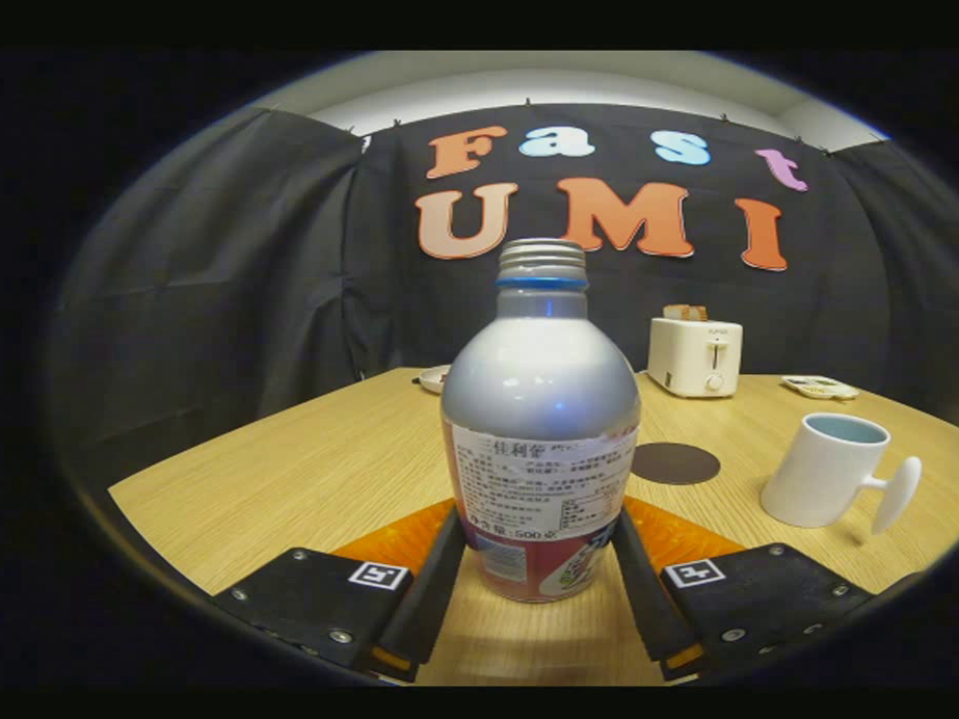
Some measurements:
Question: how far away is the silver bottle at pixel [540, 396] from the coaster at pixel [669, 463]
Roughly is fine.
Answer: 29 centimetres.

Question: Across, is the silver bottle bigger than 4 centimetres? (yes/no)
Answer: Yes.

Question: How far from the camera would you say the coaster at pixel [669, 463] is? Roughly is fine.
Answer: 32 centimetres.

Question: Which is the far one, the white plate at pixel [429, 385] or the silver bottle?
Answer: The white plate.

